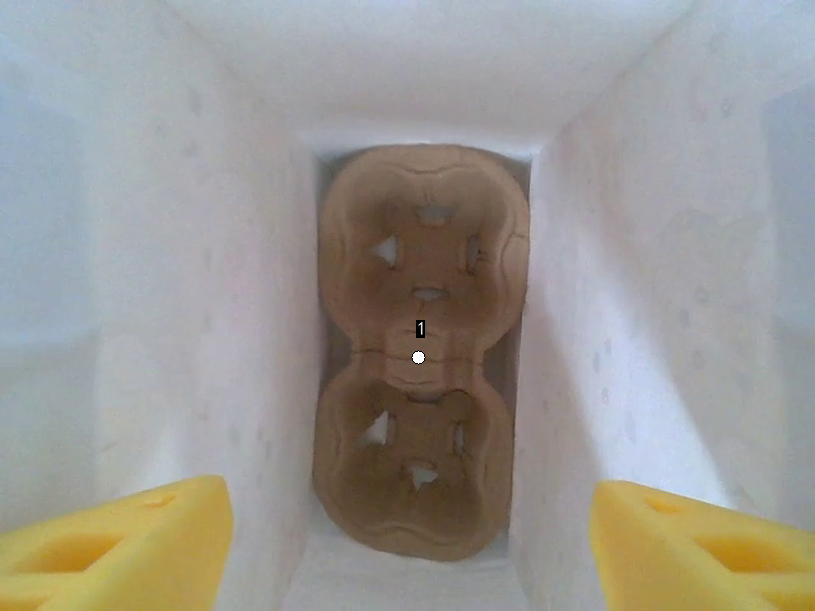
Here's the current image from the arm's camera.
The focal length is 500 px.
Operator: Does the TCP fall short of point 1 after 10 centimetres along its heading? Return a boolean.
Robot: True
